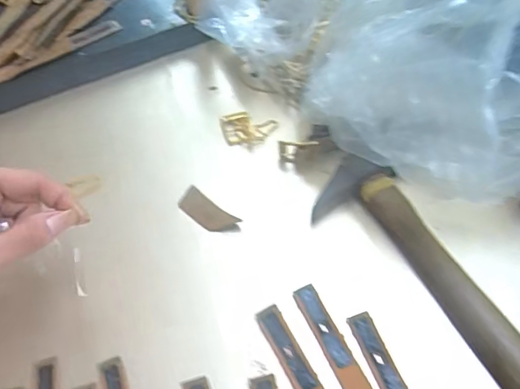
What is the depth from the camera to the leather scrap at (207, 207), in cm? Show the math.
Edges: (184, 192), (235, 228)
Actual size parallel to the image plane ≈ 4.6 cm
Size in pixels = √((235 − 184)² + (228 − 192)²) = 62 px
Focal length ≈ 480 px
Depth = focal length × actual size / size in pixels = 480 × 4.6 / 62 = 35.6 cm
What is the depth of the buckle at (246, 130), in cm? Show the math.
Edges: (220, 125), (278, 125)
Actual size parallel to the image plane ≈ 5.0 cm
Size in pixels = 278 − 220 = 58 px
Depth = focal length × actual size / size in pixels = 480 × 5.0 / 58 = 41.4 cm
